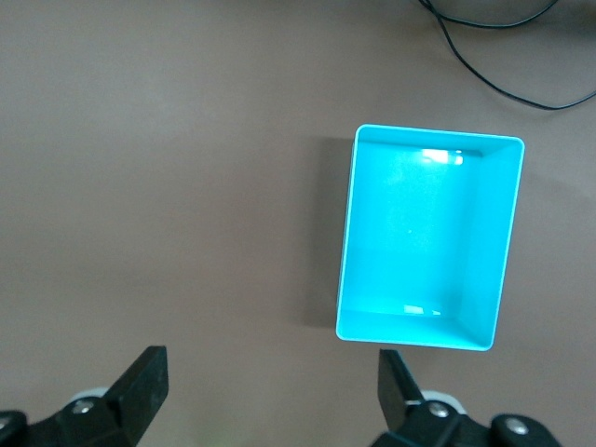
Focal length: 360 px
How far away from the viewer does the spot at column 477, row 268 sit in centimeters? Leave out the unit.
60.5
Is the spot at column 34, row 209 nearer than 140 cm to the camera or not? Write 1 for yes and 0 for no.
1
Please tell me the depth of the spot at column 151, row 208 as seen from the camera. Give it in centimeters. Leave out the unit.
62.7
How far is the spot at column 212, row 288 from where the picture was taken in centimeters? Leave out the unit.
64.4
From the camera, how far is the spot at column 398, row 288 in centimeters? Leave out the unit.
63.8
Looking at this photo, what's the depth of the spot at column 547, row 276 in centimeters? Leave out the unit.
63.3
From the camera, how far is the spot at column 77, row 301 in centimeters? Leave out the unit.
65.0
